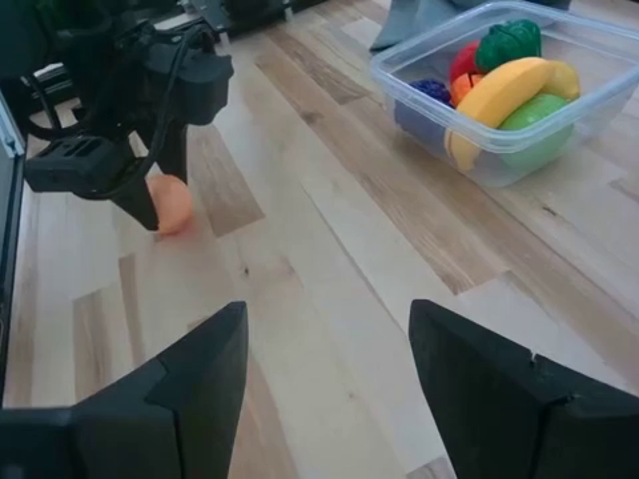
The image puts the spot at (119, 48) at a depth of 274 mm.
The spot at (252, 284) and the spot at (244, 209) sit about 87 mm from each other.
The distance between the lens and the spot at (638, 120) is 384 mm.
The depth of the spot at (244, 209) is 389 mm.
